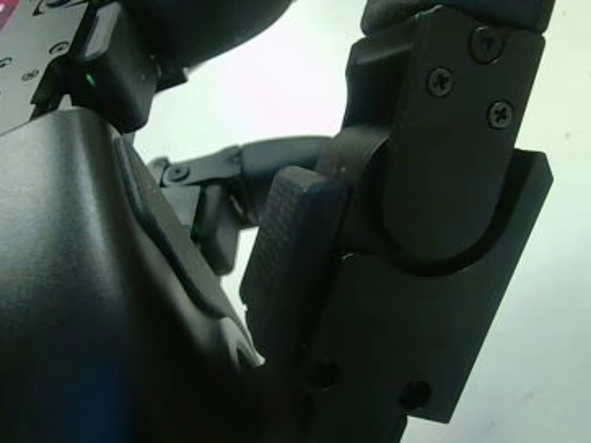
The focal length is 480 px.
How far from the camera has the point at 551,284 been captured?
14.8 centimetres

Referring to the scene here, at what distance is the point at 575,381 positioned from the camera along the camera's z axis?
0.12 meters

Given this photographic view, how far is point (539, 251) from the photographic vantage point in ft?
0.52

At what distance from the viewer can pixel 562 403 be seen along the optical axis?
0.12 m

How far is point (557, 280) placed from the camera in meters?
0.15

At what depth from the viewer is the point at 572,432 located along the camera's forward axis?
11.6cm

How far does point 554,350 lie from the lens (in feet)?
0.44

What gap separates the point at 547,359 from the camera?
132 mm
